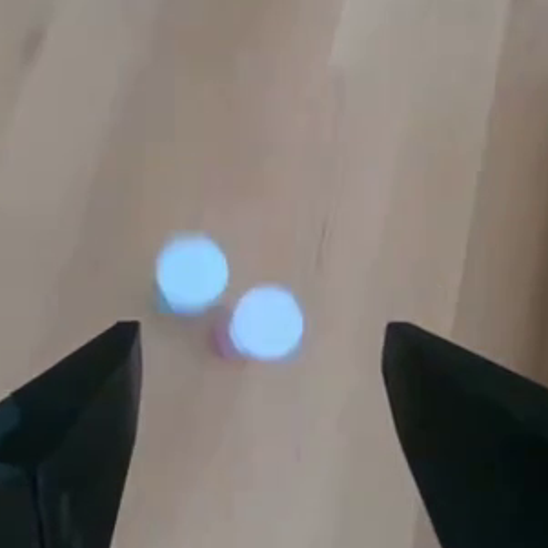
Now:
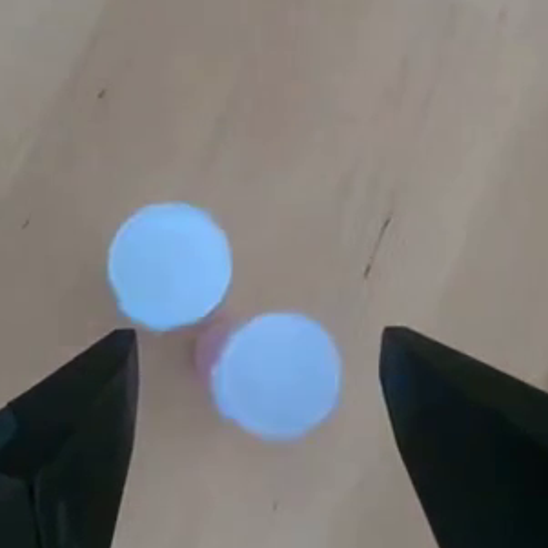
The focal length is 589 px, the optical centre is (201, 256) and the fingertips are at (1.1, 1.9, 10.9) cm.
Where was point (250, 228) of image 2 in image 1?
[237, 241]
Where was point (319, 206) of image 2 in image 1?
[277, 223]
